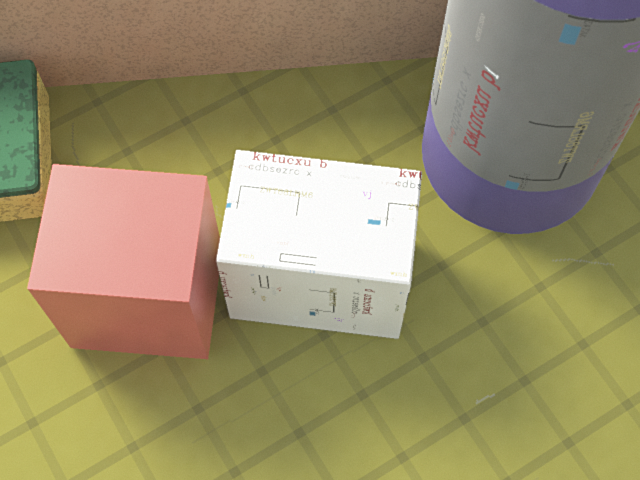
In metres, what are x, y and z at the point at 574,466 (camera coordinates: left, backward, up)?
(-0.095, -0.394, -0.085)

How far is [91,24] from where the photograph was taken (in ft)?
1.375

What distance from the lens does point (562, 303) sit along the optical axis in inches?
16.51

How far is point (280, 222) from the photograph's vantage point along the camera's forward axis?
0.365 meters

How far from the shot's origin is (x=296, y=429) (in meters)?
0.399

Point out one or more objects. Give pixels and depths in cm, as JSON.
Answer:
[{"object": "block", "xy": [128, 261], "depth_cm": 35.5}]

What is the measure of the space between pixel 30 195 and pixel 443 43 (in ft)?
0.563

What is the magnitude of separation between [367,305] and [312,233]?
1.47 inches

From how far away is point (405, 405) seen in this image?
403 millimetres

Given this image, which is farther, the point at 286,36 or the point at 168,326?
the point at 286,36

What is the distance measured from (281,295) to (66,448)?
0.331 ft

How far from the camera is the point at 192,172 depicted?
442 mm

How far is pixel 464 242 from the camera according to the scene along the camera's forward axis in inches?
16.91

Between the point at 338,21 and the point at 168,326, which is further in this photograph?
the point at 338,21

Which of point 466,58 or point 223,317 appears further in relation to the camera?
point 223,317

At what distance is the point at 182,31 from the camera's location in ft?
1.408

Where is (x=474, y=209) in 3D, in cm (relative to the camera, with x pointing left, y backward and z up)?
(-6.2, -42.2, 1.2)

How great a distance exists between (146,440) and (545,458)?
150 millimetres
